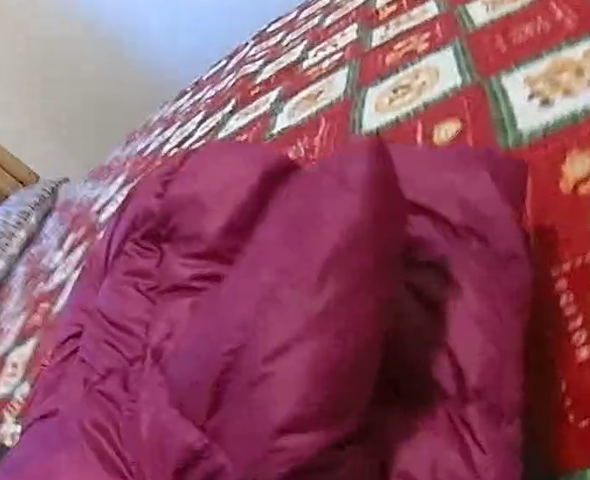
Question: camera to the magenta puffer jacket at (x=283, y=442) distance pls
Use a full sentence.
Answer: The distance between the lens and the magenta puffer jacket at (x=283, y=442) is 10 centimetres.

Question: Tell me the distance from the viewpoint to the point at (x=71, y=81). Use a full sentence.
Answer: The camera sees the point at (x=71, y=81) at a depth of 227 centimetres.

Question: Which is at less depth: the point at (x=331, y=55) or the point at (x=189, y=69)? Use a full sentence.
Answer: Between the point at (x=331, y=55) and the point at (x=189, y=69), the lens is nearest to the point at (x=331, y=55).

